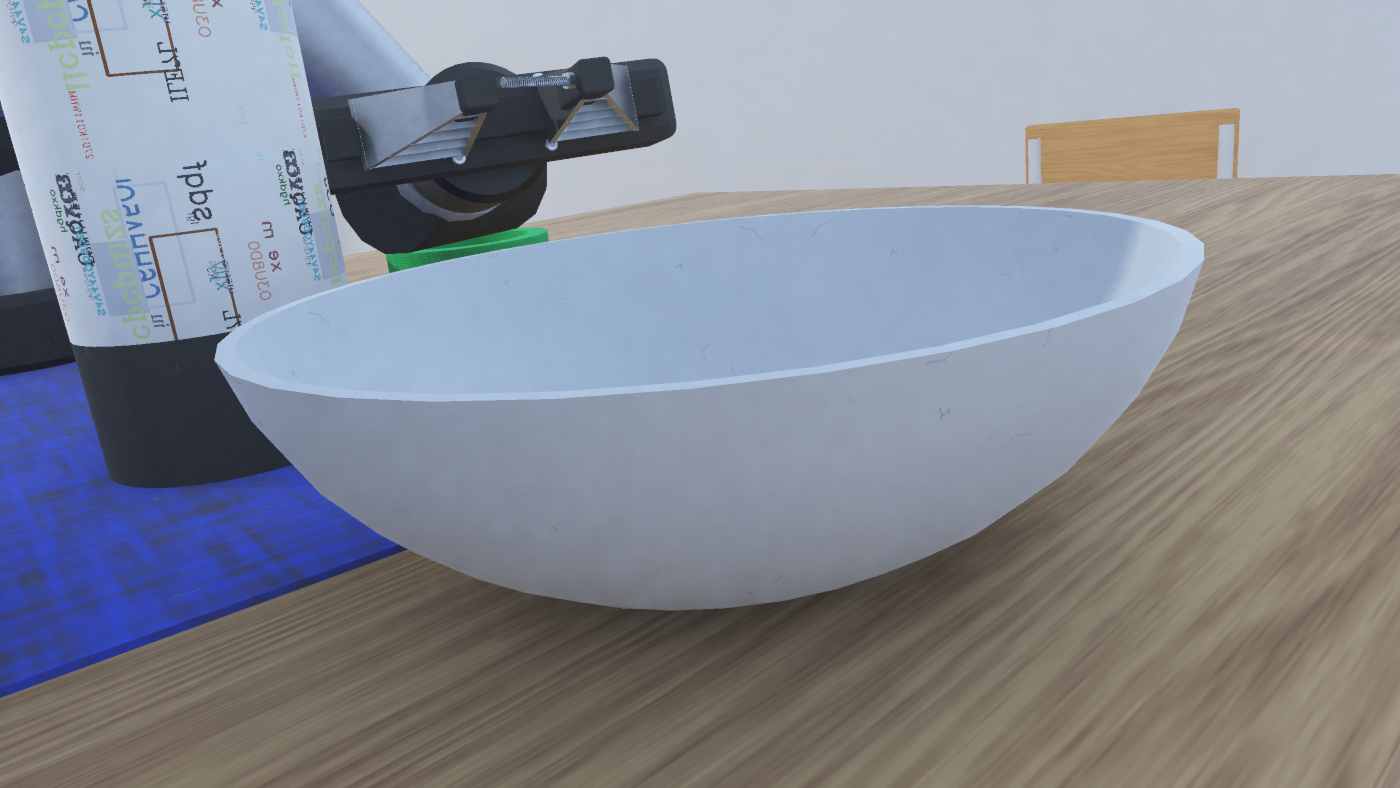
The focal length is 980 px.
From where this photo was taken, how far away is the bowl at pixel [727, 447]? 4.4 inches.
Tell me the distance between the camera and the bolt at pixel [564, 80]. 11.6 inches.
Which is further into the scene, the spot at pixel [129, 386] or the spot at pixel [1057, 229]? The spot at pixel [129, 386].
how far away is the bowl at pixel [727, 447] from the bolt at pixel [564, 80] 8.4 inches.
what depth is the spot at pixel [1353, 131] at 140.6 inches.
How far is the spot at pixel [1057, 229] located from the spot at pixel [799, 523]? 5.1 inches.
Based on this photo, what's the distance between the spot at pixel [357, 326] and the spot at pixel [129, 386]? 3.3 inches.
How far is it from the spot at pixel [69, 172] over to the spot at pixel [1353, 131]? 168.7 inches.
